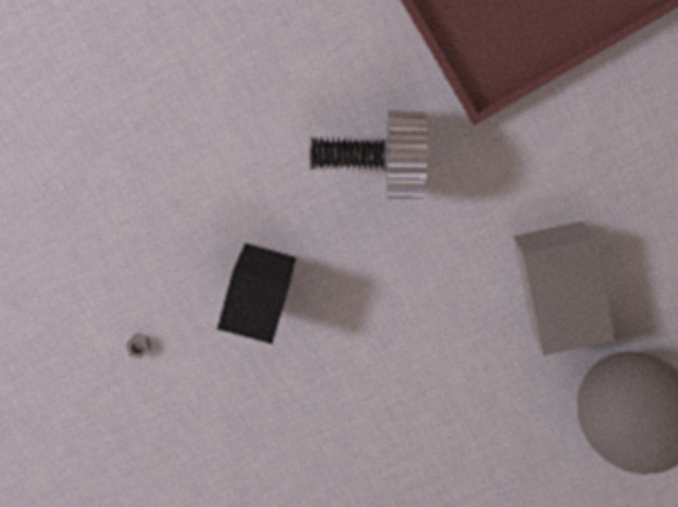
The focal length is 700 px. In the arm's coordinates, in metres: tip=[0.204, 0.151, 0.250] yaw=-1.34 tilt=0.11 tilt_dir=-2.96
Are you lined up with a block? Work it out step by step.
Block: pixel (256, 292)
Where the gripper would land: (362, 82)
Offset right in the image ≈ -0.058 m
Offset up in the image ≈ -0.110 m
Image right, in the arm's axes = (cos(yaw), sin(yaw)) = (cos(-1.34), sin(-1.34)) = (0.229, -0.973)
Image up, in the arm's axes = (-sin(yaw), cos(yaw)) = (0.973, 0.229)
Move = offset right × image right + offset up × image up = -0.058 × (0.229, -0.973) + (-0.110) × (0.973, 0.229) = (-0.120, 0.031) m
New position = tip + move = (0.204, 0.151) + (-0.120, 0.031) = (0.084, 0.182) m
Distance to move = √((-0.120)² + 0.031²) = 0.124 m
Lined up (within 0.02 m)? 0.124 ≥ 0.02, so no
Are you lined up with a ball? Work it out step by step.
Ball: pixel (638, 413)
Where the gripper would land: (362, 82)
Offset right in the image ≈ 0.149 m
Offset up in the image ≈ -0.170 m
Image right, in the arm's axes = (cos(yaw), sin(yaw)) = (cos(-1.34), sin(-1.34)) = (0.229, -0.973)
Image up, in the arm's axes = (-sin(yaw), cos(yaw)) = (0.973, 0.229)
Move = offset right × image right + offset up × image up = 0.149 × (0.229, -0.973) + (-0.170) × (0.973, 0.229) = (-0.131, -0.184) m
New position = tip + move = (0.204, 0.151) + (-0.131, -0.184) = (0.073, -0.033) m
Distance to move = √((-0.131)² + (-0.184)²) = 0.226 m
Lined up (within 0.02 m)? 0.226 ≥ 0.02, so no
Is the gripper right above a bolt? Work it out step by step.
Bolt: pixel (389, 155)
Where the gripper would land: (362, 82)
Offset right in the image ≈ 0.014 m
Offset up in the image ≈ -0.031 m
Image right, in the arm's axes = (cos(yaw), sin(yaw)) = (cos(-1.34), sin(-1.34)) = (0.229, -0.973)
Image up, in the arm's axes = (-sin(yaw), cos(yaw)) = (0.973, 0.229)
Move = offset right × image right + offset up × image up = 0.014 × (0.229, -0.973) + (-0.031) × (0.973, 0.229) = (-0.027, -0.021) m
New position = tip + move = (0.204, 0.151) + (-0.027, -0.021) = (0.177, 0.130) m
Distance to move = √((-0.027)² + (-0.021)²) = 0.034 m
Lined up (within 0.02 m)? 0.034 ≥ 0.02, so no
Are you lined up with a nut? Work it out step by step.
Nut: pixel (137, 351)
Where the gripper would land: (362, 82)
Offset right in the image ≈ -0.138 m
Offset up in the image ≈ -0.168 m
Image right, in the arm's axes = (cos(yaw), sin(yaw)) = (cos(-1.34), sin(-1.34)) = (0.229, -0.973)
Image up, in the arm's axes = (-sin(yaw), cos(yaw)) = (0.973, 0.229)
Move = offset right × image right + offset up × image up = -0.138 × (0.229, -0.973) + (-0.168) × (0.973, 0.229) = (-0.195, 0.096) m
New position = tip + move = (0.204, 0.151) + (-0.195, 0.096) = (0.009, 0.247) m
Distance to move = √((-0.195)² + 0.096²) = 0.217 m
Lined up (within 0.02 m)? 0.217 ≥ 0.02, so no
